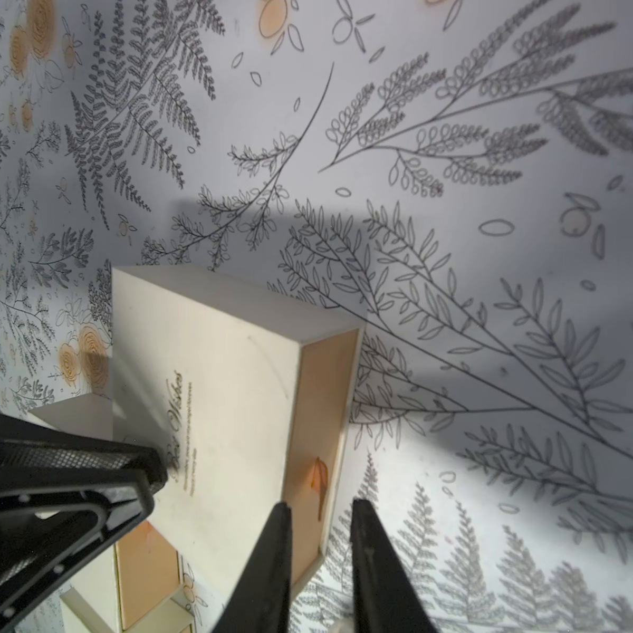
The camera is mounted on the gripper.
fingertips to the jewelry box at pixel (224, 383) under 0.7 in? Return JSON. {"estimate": false}
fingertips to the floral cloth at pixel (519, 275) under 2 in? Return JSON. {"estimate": false}
